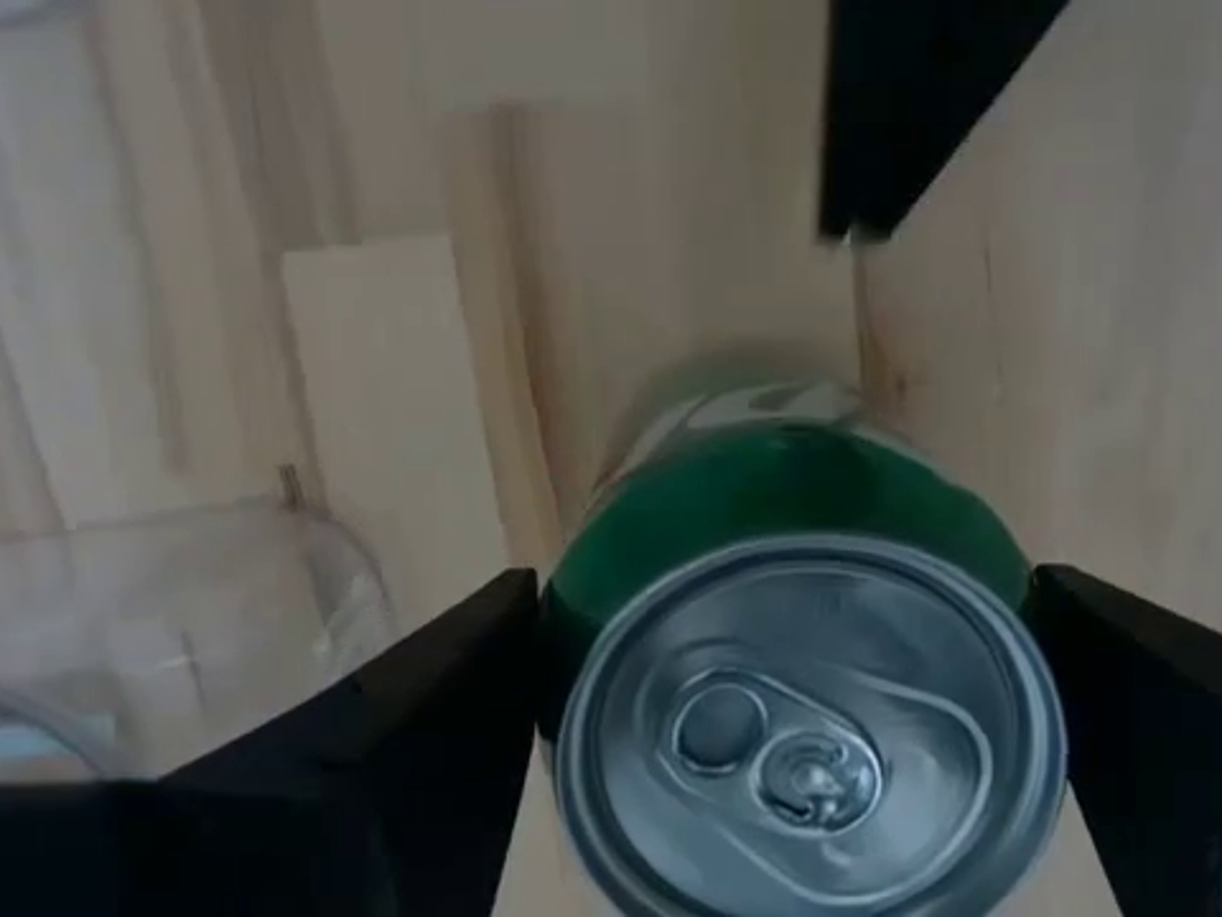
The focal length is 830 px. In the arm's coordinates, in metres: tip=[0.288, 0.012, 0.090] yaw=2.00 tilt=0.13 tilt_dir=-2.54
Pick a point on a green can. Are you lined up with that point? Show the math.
Green can: at (803, 729)
Going straight down, the gripper lands at: (769, 610)
Offset right in the image ~ 0.002 m
Offset up in the image ~ -0.003 m
Image right, in the arm's axes = (cos(yaw), sin(yaw)) = (cos(2.00), sin(2.00)) = (-0.416, 0.909)
Image up, in the arm's axes = (-sin(yaw), cos(yaw)) = (-0.909, -0.416)
Move = offset right * image right + offset up * image up = 0.002 * (-0.416, 0.909) + (-0.003) * (-0.909, -0.416) = (0.002, 0.003) m
New position = tip + move = (0.288, 0.012) + (0.002, 0.003) = (0.290, 0.015) m
Length of the move = sqrt(0.002**2 + 0.003**2) = 0.004 m
Lined up (within 0.02 m)? 0.004 < 0.02, so yes
